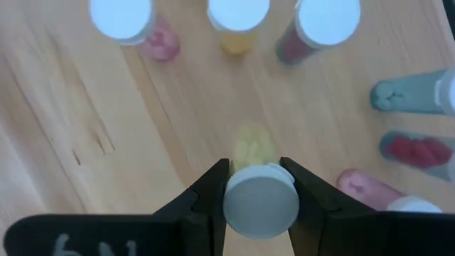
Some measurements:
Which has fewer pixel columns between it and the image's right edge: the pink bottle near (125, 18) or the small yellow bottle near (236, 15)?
the small yellow bottle
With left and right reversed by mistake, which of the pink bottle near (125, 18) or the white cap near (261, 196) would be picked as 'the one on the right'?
the pink bottle
